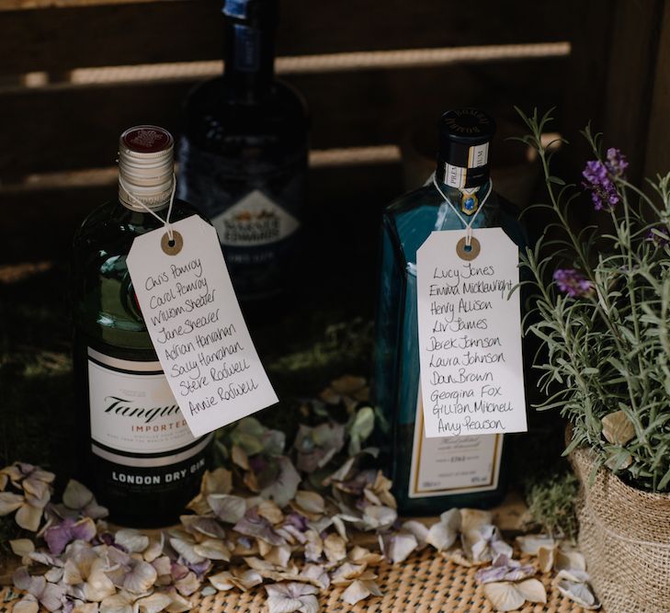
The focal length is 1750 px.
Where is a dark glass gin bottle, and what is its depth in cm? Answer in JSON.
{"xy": [399, 323], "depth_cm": 109.5}
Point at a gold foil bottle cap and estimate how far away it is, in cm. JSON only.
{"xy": [145, 166], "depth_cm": 101.4}
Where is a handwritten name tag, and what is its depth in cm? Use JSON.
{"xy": [198, 325], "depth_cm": 105.6}
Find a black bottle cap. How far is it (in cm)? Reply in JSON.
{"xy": [465, 147], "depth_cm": 102.5}
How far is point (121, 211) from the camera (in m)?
1.06
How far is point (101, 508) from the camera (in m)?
1.12
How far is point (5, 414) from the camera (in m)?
1.19
